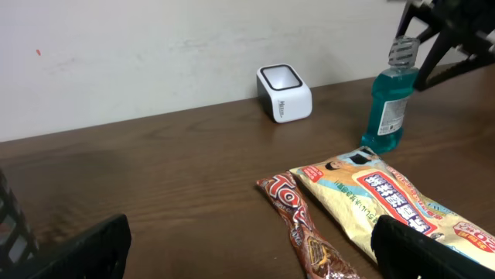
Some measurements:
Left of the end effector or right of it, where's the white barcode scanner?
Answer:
right
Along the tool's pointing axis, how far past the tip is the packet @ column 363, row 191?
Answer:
around 0.158 m
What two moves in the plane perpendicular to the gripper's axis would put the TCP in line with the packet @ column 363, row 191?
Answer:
right 0.130 m, then down 0.104 m
